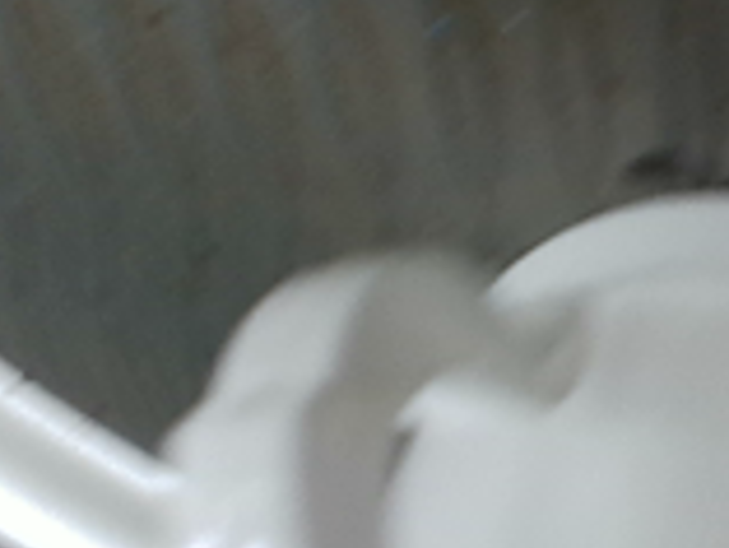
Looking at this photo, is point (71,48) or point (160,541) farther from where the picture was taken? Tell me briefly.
Point (160,541), I'd say.

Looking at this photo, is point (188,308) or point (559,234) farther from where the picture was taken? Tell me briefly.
Point (188,308), I'd say.

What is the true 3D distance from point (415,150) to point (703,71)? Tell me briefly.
Around 2.8 cm, point to point.

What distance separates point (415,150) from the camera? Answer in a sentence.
Its depth is about 13.1 cm.

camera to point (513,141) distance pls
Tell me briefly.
Estimated at 12.7 cm.

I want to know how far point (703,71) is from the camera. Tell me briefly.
11.6 cm or so.

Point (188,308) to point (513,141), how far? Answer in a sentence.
The distance is about 4.5 cm.

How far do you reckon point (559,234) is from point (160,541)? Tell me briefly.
7.1 cm

